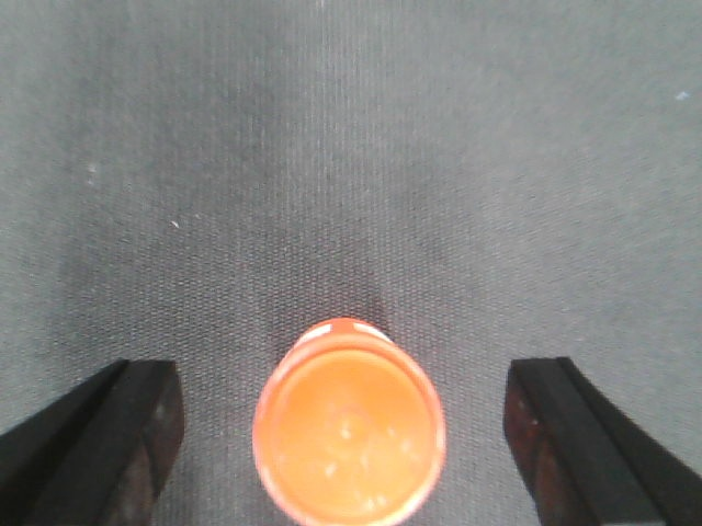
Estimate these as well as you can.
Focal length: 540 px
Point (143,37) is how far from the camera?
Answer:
0.224 m
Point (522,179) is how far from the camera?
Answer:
0.219 m
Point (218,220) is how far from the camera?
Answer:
0.217 m
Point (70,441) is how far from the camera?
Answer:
0.082 m
